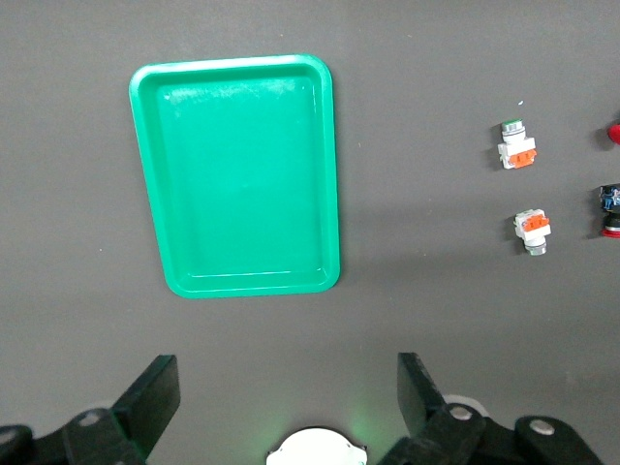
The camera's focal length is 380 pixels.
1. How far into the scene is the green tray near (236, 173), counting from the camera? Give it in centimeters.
54.4 centimeters
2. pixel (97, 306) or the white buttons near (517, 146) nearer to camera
the white buttons near (517, 146)
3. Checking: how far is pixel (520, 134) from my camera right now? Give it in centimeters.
50.2 centimeters
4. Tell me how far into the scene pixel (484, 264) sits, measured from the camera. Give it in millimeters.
587 millimeters
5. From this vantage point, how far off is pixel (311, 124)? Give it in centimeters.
52.2 centimeters
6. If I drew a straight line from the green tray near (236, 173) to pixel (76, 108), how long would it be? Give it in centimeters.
23.8 centimeters
